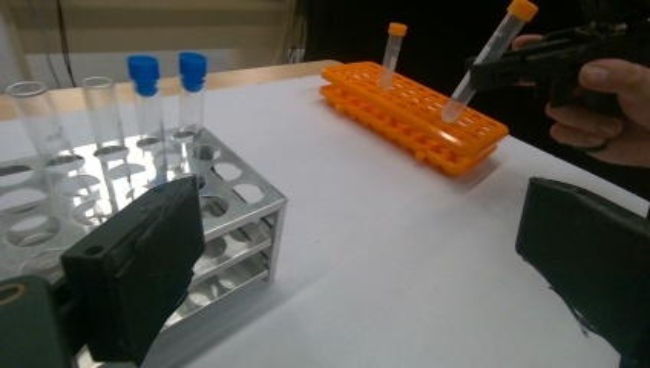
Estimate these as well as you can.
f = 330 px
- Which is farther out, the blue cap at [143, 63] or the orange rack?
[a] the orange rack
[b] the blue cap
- a
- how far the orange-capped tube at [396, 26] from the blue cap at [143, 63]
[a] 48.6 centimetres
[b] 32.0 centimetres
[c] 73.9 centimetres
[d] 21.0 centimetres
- b
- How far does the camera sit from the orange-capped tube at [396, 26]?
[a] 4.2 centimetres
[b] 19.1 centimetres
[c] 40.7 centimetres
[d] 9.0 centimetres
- c
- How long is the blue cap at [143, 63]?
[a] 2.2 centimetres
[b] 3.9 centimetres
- a
